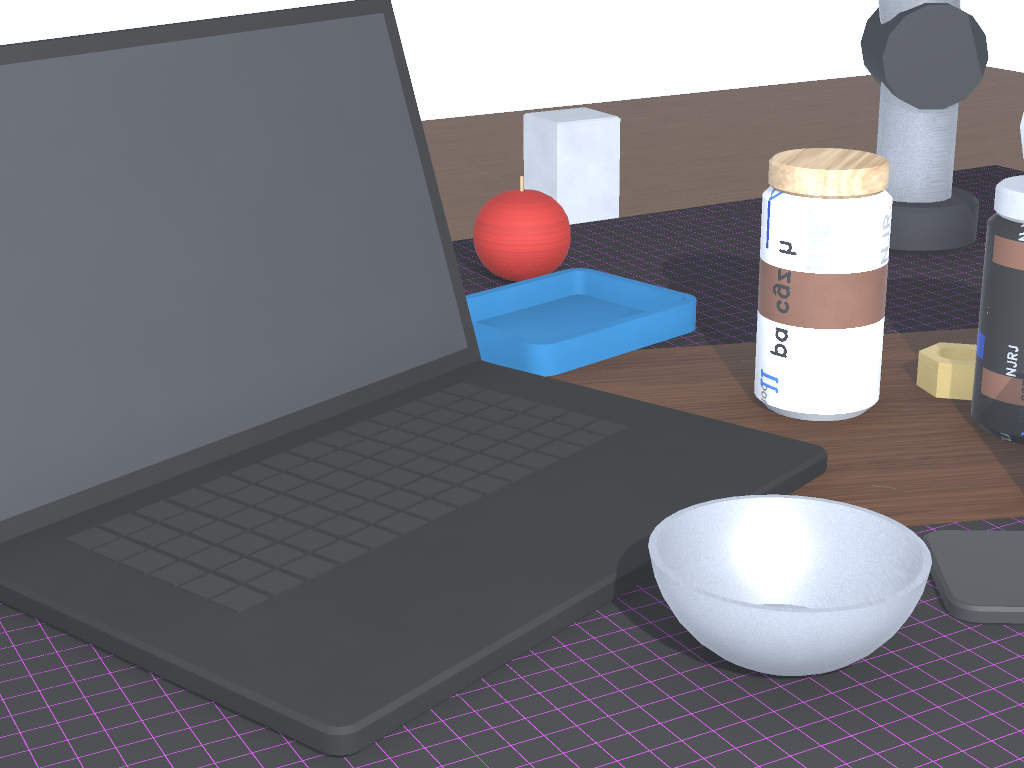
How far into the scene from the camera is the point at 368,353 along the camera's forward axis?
888 mm

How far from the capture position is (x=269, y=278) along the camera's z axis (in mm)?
842

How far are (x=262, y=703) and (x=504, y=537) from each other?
0.530ft

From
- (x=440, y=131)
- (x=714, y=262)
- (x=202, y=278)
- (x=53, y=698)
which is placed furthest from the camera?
(x=440, y=131)

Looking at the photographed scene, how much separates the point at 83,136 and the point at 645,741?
1.274 feet

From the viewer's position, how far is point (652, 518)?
73.7cm

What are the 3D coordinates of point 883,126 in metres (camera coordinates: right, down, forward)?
(0.273, -0.189, 1.223)

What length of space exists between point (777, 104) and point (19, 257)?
5.542 metres

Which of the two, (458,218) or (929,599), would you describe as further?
(458,218)

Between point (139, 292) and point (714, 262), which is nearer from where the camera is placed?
point (139, 292)

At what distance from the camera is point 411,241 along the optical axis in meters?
0.920

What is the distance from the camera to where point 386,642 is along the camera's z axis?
62.9 centimetres

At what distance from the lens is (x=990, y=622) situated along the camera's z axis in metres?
0.665

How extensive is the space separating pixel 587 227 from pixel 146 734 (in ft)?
2.552

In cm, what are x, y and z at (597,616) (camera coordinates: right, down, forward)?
(3.5, 9.4, 67.6)

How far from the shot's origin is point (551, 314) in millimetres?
1068

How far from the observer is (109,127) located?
779 millimetres
